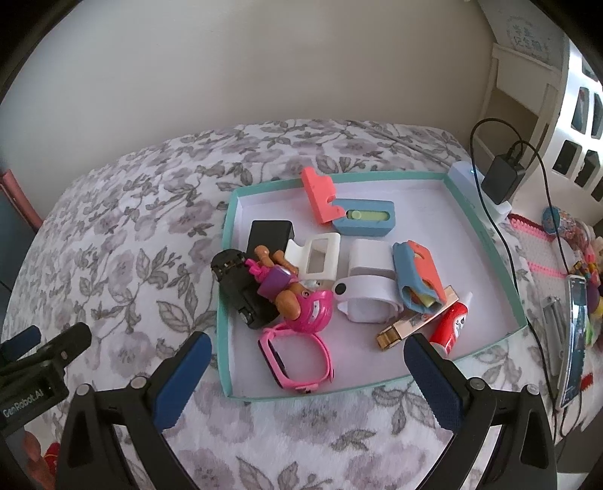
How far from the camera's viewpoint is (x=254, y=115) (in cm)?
45.3

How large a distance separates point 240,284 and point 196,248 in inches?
4.48

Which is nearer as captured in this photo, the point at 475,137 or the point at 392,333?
the point at 392,333

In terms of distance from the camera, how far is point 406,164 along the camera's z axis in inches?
12.59

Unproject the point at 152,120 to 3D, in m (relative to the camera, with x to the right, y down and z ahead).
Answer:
(-0.411, -0.390, 0.429)

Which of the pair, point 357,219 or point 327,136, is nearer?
point 357,219

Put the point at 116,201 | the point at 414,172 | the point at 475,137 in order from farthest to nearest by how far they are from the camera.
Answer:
the point at 475,137 → the point at 116,201 → the point at 414,172

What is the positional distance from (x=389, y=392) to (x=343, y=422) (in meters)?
0.05

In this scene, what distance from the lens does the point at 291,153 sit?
349 millimetres

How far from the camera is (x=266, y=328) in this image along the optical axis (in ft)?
0.60

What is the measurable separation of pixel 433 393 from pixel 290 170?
318 mm

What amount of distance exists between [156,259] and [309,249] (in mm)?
202

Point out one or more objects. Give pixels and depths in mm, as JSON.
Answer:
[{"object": "teal-rimmed shallow tray", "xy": [225, 241], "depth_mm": 226}, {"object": "blue block", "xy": [363, 222], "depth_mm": 236}, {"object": "red tube", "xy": [450, 326], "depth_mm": 166}, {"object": "coral bracket", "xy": [318, 195], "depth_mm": 241}, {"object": "pink watch", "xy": [298, 357], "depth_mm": 187}, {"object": "pink helmet", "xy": [316, 313], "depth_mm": 158}]

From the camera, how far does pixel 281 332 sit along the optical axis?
186 millimetres

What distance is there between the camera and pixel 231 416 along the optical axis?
0.16 metres

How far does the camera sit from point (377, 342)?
18.4 cm

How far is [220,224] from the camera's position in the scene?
0.910 feet

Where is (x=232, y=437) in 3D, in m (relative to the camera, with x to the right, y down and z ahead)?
(-0.063, 0.148, 0.152)
